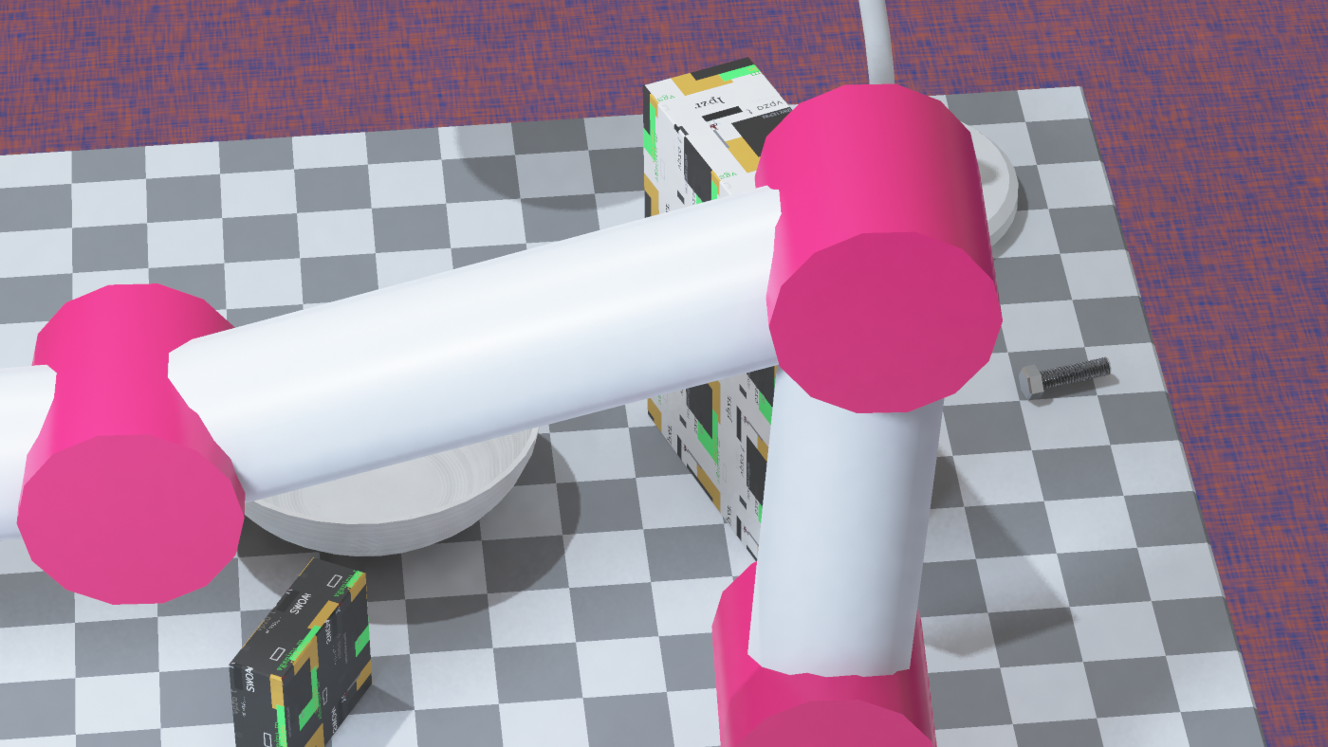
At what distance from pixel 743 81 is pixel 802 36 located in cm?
179.7

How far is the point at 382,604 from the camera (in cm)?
247.2

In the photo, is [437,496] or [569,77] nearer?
[437,496]

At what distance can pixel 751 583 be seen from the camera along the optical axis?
2.25m

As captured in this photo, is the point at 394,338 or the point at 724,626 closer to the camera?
the point at 394,338

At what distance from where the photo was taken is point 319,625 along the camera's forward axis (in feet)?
7.71

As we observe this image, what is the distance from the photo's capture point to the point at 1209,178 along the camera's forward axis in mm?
4081

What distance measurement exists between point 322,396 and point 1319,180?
82.50 inches

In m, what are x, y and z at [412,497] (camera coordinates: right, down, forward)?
(-0.127, 0.063, 2.529)

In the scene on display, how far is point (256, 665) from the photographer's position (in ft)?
7.64

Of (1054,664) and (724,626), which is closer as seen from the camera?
(724,626)

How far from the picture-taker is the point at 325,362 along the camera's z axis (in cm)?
210.3

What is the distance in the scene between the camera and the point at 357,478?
2542 mm

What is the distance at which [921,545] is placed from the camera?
2169 millimetres

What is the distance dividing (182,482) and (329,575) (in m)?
0.28

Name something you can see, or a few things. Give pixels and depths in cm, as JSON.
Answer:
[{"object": "bolt", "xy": [1060, 375], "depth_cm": 259.0}]

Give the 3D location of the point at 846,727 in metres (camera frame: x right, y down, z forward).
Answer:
(0.080, 0.155, 2.187)

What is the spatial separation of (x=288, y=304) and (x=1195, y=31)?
1731mm
